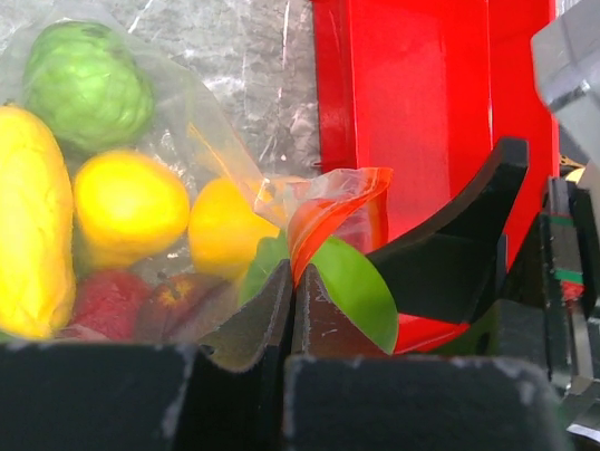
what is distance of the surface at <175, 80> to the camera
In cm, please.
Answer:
32.8 centimeters
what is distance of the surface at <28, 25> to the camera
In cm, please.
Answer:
27.3 centimeters
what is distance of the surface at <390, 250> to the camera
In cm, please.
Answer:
19.8 centimeters
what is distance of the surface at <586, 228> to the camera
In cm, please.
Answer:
12.9 centimeters
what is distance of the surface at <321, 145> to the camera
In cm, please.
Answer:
39.7 centimeters
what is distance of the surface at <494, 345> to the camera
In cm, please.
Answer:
10.5 centimeters
